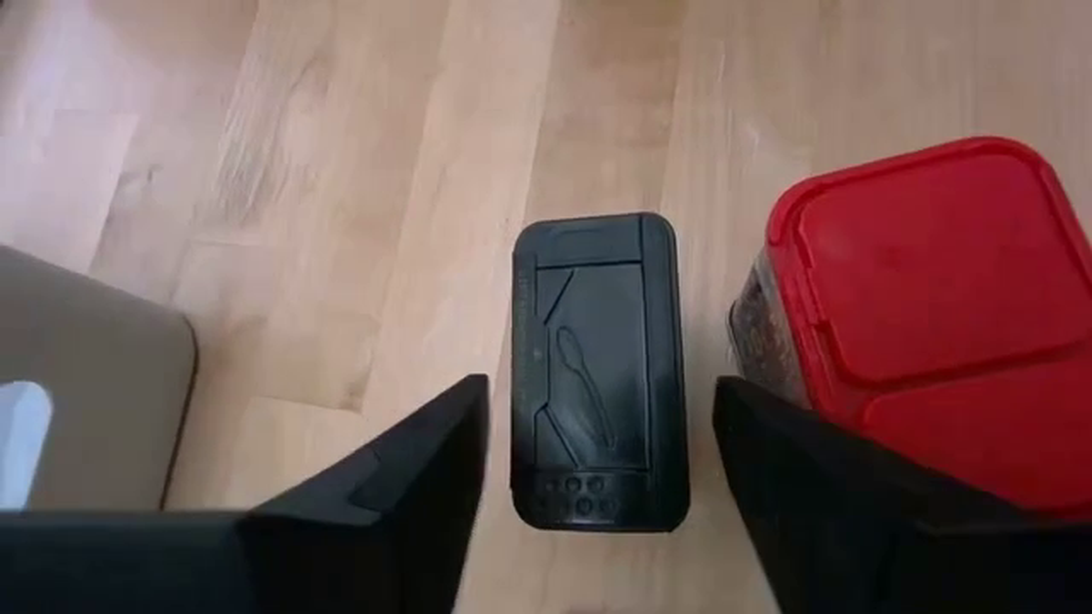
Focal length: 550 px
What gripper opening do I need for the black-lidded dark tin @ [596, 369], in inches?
1.2 in

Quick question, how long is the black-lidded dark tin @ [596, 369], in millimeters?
56 mm

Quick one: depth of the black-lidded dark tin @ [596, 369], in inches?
3.9 in

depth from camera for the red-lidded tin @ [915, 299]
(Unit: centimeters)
8.9 cm

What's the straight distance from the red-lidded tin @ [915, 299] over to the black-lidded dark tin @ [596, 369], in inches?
2.1 in

